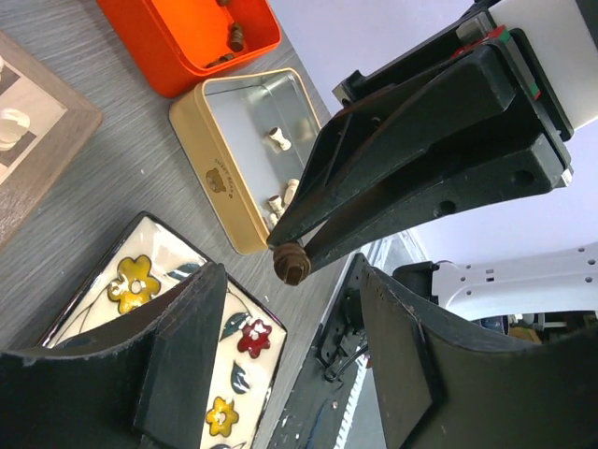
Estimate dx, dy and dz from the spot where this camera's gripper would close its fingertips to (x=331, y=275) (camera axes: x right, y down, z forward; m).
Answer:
(0.050, 0.054, 0.392)

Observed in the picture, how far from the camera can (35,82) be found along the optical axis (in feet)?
0.850

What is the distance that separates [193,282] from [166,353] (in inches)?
1.42

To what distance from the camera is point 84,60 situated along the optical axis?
31.6 centimetres

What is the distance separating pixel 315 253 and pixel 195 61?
0.334 metres

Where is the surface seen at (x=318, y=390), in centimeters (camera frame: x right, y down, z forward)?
(2.3, 20.6, 46.0)

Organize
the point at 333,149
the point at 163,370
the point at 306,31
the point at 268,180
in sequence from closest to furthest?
the point at 163,370 < the point at 333,149 < the point at 268,180 < the point at 306,31

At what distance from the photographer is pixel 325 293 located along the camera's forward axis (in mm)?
522

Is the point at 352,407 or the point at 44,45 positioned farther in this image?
the point at 352,407

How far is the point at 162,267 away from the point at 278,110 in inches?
11.49

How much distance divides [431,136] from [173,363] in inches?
4.80

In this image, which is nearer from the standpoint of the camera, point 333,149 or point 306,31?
point 333,149

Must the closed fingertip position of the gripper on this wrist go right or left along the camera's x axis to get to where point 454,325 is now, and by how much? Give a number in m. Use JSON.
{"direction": "right", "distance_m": 0.039}

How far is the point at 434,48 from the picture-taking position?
158 mm

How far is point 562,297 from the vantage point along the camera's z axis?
1.174ft

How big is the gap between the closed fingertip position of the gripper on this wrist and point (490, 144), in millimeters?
97

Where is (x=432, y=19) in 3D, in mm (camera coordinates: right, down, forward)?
(197, -309, 541)

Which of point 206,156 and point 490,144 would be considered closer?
point 490,144

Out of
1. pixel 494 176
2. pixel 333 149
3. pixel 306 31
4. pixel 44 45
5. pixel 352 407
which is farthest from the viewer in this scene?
pixel 306 31

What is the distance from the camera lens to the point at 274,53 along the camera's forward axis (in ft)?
1.806

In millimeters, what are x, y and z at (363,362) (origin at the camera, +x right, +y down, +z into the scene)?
(96, 207, 556)

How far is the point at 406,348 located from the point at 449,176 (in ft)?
0.297

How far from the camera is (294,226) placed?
176 millimetres

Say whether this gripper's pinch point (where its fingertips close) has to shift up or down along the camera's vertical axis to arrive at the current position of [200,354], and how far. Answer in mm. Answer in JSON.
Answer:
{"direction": "down", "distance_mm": 20}

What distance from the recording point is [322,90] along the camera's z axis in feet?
2.130

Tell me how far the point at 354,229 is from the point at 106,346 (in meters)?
0.125

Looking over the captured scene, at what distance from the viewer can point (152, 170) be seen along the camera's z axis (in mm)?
347
